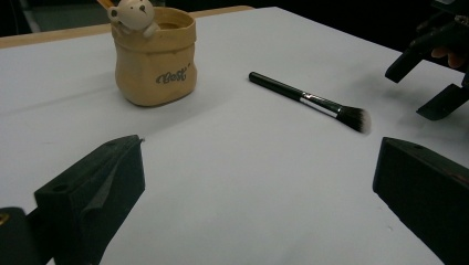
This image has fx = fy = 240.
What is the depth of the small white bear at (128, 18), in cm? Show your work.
True span ≈ 3.2 cm
Endpoints: (110, 18), (153, 18)
Span in pixels = 153 - 110 = 43 px
Distance = focal length * true span / span in pixels = 240 * 3.2 / 43 = 17.9 cm
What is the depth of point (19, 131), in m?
0.203
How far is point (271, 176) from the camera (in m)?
0.198
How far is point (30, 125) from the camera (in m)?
0.210
